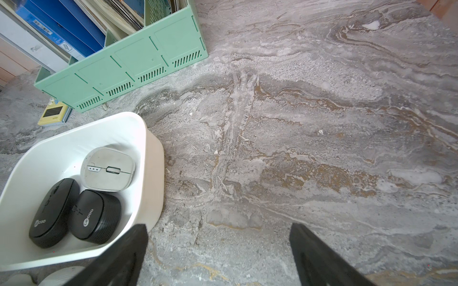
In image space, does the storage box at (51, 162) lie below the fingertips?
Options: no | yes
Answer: no
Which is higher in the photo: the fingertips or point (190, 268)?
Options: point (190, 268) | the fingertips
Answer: the fingertips
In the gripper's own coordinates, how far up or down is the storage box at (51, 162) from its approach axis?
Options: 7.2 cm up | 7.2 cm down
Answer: 7.2 cm down
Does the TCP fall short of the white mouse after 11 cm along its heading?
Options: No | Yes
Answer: Yes
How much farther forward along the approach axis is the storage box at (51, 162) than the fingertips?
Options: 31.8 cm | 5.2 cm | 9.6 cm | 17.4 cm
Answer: 17.4 cm
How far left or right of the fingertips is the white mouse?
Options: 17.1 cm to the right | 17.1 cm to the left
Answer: 17.1 cm to the left
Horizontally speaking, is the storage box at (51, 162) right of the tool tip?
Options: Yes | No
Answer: No
